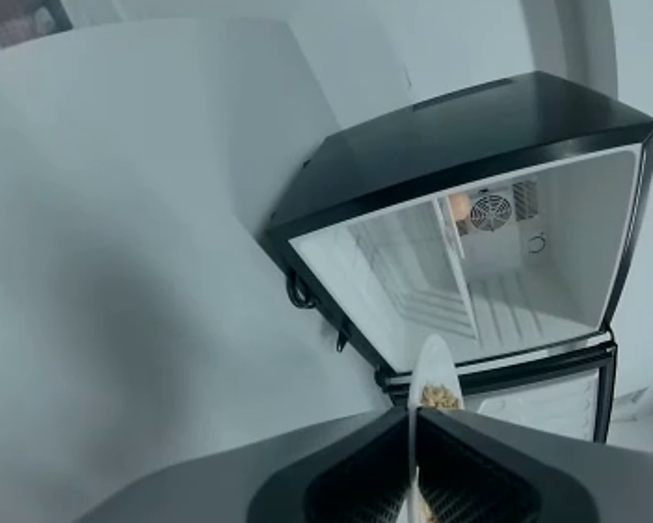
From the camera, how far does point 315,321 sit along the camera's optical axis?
1.485ft

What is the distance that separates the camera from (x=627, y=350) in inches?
35.87

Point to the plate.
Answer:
[426,373]

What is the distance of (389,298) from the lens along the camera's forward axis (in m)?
0.584

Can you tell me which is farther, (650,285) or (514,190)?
(650,285)

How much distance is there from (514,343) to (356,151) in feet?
1.452

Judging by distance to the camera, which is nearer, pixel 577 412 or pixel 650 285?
pixel 577 412

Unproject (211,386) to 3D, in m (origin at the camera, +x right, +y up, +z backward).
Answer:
(-0.119, -0.121, -0.271)

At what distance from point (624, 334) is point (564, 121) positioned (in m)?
1.416

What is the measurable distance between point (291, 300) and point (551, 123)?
1.314 ft

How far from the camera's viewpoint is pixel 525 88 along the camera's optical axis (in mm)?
328

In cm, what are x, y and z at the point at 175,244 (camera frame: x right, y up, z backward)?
(-15.2, 1.7, -28.5)

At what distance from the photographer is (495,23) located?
49.4 centimetres

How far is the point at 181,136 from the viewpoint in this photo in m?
0.316

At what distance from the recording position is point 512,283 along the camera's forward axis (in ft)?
1.686

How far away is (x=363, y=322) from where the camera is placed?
1.496 ft

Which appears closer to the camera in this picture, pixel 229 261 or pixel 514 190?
pixel 229 261

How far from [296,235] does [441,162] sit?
0.601 ft
